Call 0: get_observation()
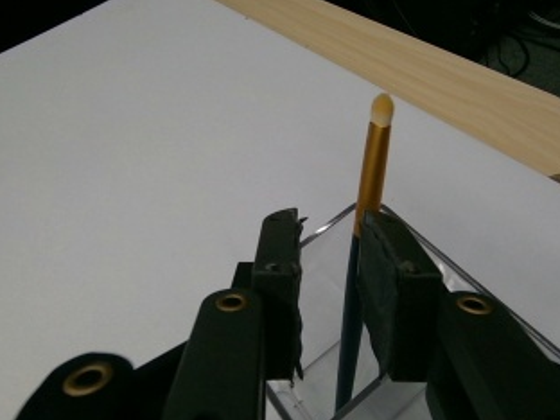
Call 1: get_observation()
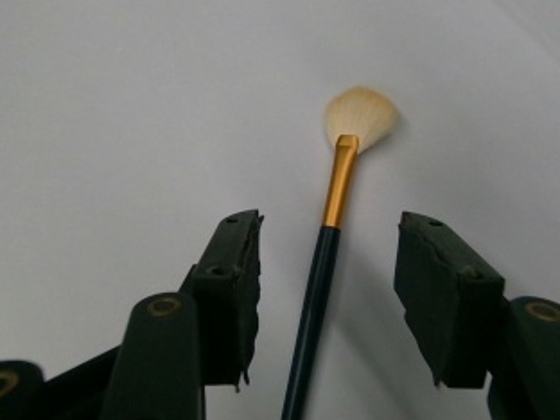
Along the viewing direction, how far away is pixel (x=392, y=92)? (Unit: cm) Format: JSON {"estimate_cm": 15.0}
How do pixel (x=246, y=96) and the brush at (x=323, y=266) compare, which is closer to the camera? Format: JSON {"estimate": "brush at (x=323, y=266)"}
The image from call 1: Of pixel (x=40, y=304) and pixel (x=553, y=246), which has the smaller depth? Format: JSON {"estimate": "pixel (x=553, y=246)"}
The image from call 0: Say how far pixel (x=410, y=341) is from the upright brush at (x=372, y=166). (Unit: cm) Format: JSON {"estimate_cm": 4.3}
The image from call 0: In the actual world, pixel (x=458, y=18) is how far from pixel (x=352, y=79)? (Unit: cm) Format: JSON {"estimate_cm": 116.5}
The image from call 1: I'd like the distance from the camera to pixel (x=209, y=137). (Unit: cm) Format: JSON {"estimate_cm": 16.0}
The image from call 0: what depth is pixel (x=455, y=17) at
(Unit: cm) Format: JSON {"estimate_cm": 122.5}
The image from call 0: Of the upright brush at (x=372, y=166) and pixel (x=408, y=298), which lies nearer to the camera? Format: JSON {"estimate": "pixel (x=408, y=298)"}
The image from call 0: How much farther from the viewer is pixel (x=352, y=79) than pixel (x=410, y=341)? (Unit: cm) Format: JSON {"estimate_cm": 25.2}
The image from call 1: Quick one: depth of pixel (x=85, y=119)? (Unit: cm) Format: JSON {"estimate_cm": 17.5}
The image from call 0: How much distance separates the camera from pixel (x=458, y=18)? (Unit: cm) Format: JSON {"estimate_cm": 123.9}
